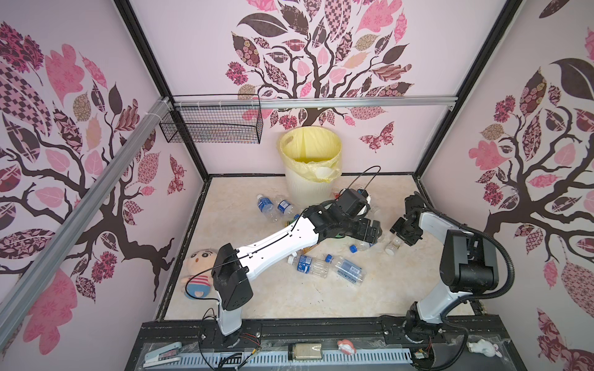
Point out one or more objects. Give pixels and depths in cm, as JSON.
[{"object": "pink white small toy", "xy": [346, 347], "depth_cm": 68.4}, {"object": "white plush toy", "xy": [483, 347], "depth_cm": 70.3}, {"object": "black wire basket", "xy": [195, 118], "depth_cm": 96.0}, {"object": "beige rectangular box", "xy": [301, 350], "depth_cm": 69.0}]
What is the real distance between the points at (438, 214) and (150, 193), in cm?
98.9
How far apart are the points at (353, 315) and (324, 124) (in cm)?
81.1
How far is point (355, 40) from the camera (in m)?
0.781
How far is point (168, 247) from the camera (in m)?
0.934
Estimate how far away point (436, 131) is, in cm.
108.0
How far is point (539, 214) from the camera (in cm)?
64.6
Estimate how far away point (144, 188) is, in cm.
80.1
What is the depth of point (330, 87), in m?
0.923
